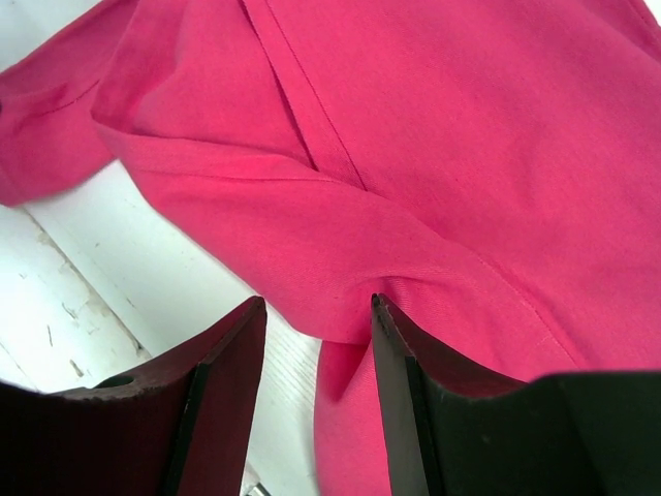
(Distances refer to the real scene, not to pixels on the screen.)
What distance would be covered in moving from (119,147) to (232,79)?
99 mm

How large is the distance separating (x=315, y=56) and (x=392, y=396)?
28.3 cm

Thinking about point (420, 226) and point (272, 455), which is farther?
point (272, 455)

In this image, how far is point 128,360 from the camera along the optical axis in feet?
1.100

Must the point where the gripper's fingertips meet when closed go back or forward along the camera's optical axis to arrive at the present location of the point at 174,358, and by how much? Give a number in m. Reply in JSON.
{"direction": "back", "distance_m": 0.060}

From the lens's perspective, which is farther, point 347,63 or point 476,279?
point 347,63

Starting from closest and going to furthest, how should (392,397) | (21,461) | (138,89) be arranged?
1. (21,461)
2. (392,397)
3. (138,89)

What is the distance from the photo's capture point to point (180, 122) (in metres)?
0.307

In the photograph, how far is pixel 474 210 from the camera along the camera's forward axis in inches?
11.87

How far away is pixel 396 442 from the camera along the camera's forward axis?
9.8 centimetres

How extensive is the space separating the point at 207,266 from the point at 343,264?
0.416ft

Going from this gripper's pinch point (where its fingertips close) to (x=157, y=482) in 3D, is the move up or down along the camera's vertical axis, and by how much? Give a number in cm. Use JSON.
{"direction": "down", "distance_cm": 1.8}

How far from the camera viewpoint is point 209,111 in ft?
1.015

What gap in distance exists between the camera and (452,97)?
307 mm

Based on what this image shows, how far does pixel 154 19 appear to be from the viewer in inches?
12.34

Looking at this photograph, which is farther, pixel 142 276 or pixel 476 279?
pixel 142 276

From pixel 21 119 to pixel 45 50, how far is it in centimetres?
6.4

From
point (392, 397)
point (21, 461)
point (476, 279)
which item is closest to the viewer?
point (21, 461)

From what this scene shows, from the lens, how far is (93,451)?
50 mm

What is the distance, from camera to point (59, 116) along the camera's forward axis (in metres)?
0.340

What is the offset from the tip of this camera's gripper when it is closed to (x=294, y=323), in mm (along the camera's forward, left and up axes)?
(132, 21, -31)

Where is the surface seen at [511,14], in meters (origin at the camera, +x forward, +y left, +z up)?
(0.300, -0.133, 0.175)

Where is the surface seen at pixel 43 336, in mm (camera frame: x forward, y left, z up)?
(344, 246, -73)

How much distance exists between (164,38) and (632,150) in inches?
14.13

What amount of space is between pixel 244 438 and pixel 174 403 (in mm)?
56

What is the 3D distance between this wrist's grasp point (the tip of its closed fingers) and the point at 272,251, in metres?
0.139

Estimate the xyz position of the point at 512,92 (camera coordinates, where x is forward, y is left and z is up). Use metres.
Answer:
(0.301, -0.134, 0.118)
